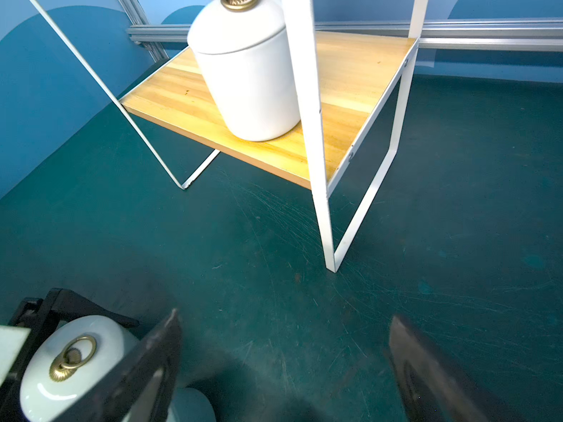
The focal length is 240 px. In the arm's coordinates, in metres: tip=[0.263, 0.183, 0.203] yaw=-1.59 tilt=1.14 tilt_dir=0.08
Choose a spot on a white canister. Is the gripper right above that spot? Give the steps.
White canister: at (238, 34)
Where the gripper would land: (316, 377)
Error right in the image ≈ -0.018 m
Error up in the image ≈ 0.148 m
Image right, in the arm's axes = (cos(yaw), sin(yaw)) = (cos(-1.59), sin(-1.59)) = (-0.019, -1.000)
Image up, in the arm's axes = (-sin(yaw), cos(yaw)) = (1.000, -0.019)
Move = error right × image right + error up × image up = -0.018 × (-0.019, -1.000) + 0.148 × (1.000, -0.019) = (0.148, 0.015) m
Target = tip + move = (0.263, 0.183) + (0.148, 0.015) = (0.411, 0.198) m
Distance to move = √(0.148² + 0.015²) = 0.149 m
Lined up (within 0.02 m)? 0.149 ≥ 0.02, so no
